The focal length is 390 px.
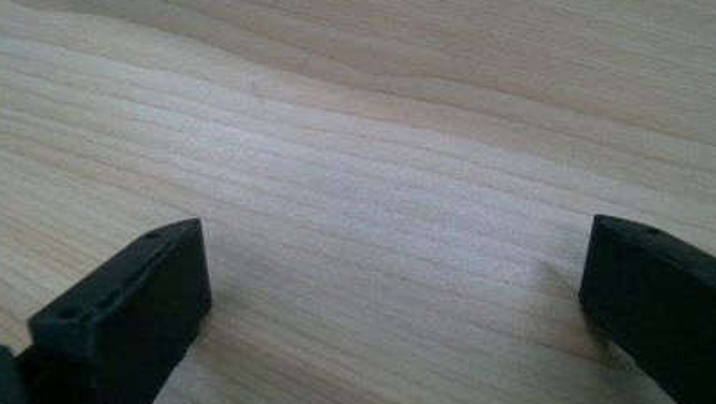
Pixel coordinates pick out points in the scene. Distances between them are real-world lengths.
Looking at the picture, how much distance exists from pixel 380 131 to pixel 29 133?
11.0 centimetres

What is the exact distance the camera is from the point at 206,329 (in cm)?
9.5

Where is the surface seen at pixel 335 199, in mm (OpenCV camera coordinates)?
(-6, -1, 111)

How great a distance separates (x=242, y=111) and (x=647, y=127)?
130 millimetres

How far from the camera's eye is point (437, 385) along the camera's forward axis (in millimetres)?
90

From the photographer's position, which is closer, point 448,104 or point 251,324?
point 251,324

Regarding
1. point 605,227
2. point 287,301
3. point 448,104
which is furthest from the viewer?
point 448,104

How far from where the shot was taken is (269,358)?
0.09m

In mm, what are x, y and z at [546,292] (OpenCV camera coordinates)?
(49, 23, 99)

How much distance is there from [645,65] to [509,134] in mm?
62

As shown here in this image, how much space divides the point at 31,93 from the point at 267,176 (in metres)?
0.09

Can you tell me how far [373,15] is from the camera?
146mm

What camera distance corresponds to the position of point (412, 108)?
0.414 ft

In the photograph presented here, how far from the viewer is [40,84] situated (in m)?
0.13

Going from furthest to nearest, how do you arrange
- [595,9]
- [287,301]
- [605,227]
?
[595,9]
[287,301]
[605,227]

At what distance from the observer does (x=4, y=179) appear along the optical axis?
114 mm

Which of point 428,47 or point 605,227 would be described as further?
point 428,47

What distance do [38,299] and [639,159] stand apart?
0.17 meters

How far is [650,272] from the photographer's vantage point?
0.07 metres

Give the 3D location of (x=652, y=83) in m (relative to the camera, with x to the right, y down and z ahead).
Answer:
(0.101, -0.041, 0.132)

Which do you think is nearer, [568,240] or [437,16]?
[568,240]

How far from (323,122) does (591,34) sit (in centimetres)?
10.6

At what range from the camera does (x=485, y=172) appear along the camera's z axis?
11.6 cm
